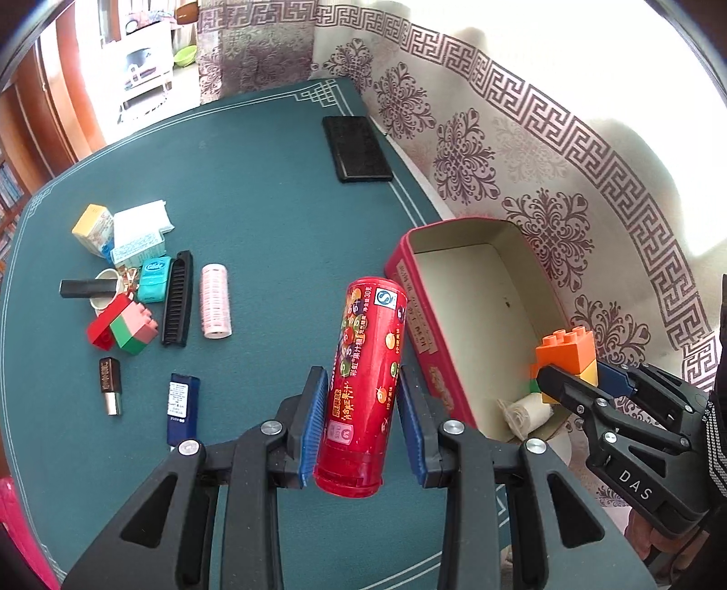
Width of the red candy tube greater than 1 centimetre? Yes.
Identify the one closer to the camera: the pink roller near x=213, y=281 or the red candy tube. red candy tube
What's the camera's distance to the black comb in centimetres? Leave out the unit. 23.1
